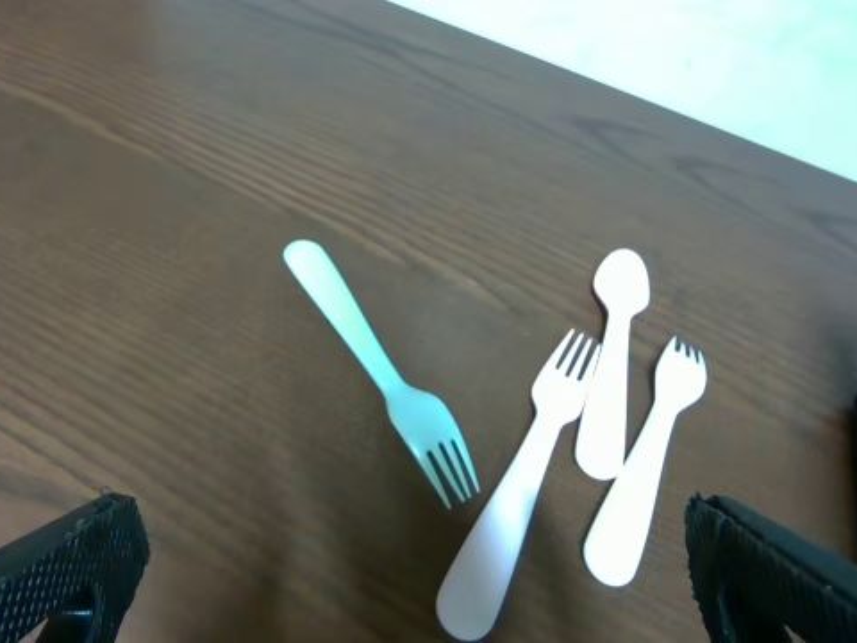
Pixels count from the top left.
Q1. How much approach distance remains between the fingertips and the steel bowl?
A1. I'd need a view that shows the steel bowl, and this one doesn't.

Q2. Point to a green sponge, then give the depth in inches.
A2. I don't see a green sponge.

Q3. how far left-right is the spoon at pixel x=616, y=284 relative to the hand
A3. The side-to-side move that centers the gripper on the spoon at pixel x=616, y=284 is 5in to the right.

